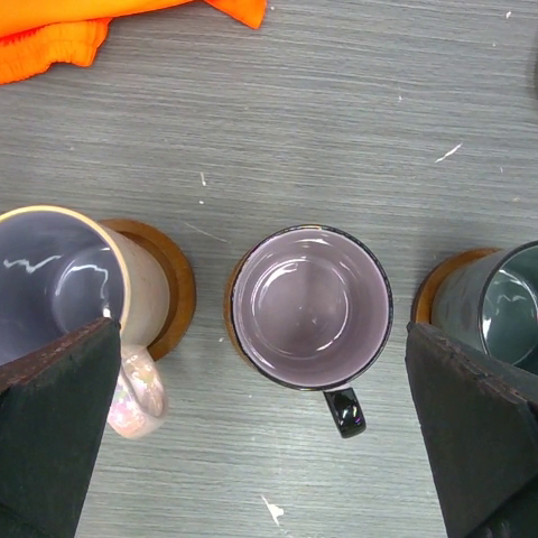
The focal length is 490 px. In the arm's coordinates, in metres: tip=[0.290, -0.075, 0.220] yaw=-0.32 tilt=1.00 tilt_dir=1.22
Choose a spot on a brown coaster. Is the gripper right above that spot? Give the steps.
Brown coaster: pixel (182, 296)
Going straight down, the gripper lands at: (254, 332)
Gap right in the picture ≈ -0.050 m
Gap up in the picture ≈ 0.026 m
Picture right, in the arm's axes = (cos(yaw), sin(yaw)) = (cos(-0.32), sin(-0.32)) = (0.949, -0.315)
Picture up, in the arm's axes = (-sin(yaw), cos(yaw)) = (0.315, 0.949)
Move = gap right × picture right + gap up × picture up = -0.050 × (0.949, -0.315) + 0.026 × (0.315, 0.949) = (-0.039, 0.040) m
Goal = tip + move = (0.290, -0.075) + (-0.039, 0.040) = (0.251, -0.035) m
Length of the move = √((-0.039)² + 0.040²) = 0.056 m
Lined up (within 0.02 m)? 0.056 ≥ 0.02, so no
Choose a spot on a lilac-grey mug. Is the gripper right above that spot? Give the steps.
Lilac-grey mug: pixel (307, 297)
Going straight down, the gripper lands at: (254, 332)
Gap right in the picture ≈ 0.038 m
Gap up in the picture ≈ 0.025 m
Picture right, in the arm's axes = (cos(yaw), sin(yaw)) = (cos(-0.32), sin(-0.32)) = (0.949, -0.315)
Picture up, in the arm's axes = (-sin(yaw), cos(yaw)) = (0.315, 0.949)
Move = gap right × picture right + gap up × picture up = 0.038 × (0.949, -0.315) + 0.025 × (0.315, 0.949) = (0.044, 0.012) m
Goal = tip + move = (0.290, -0.075) + (0.044, 0.012) = (0.334, -0.063) m
Length of the move = √(0.044² + 0.012²) = 0.046 m
Lined up (within 0.02 m)? 0.046 ≥ 0.02, so no
